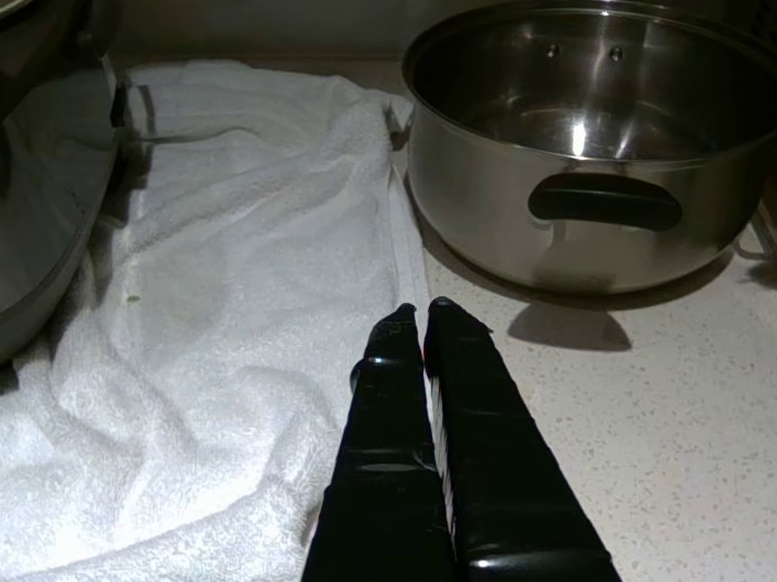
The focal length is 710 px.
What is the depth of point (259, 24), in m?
0.670
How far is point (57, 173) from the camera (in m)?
0.399
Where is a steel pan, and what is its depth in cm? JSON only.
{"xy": [600, 135], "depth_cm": 56.2}
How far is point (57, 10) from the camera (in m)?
0.413
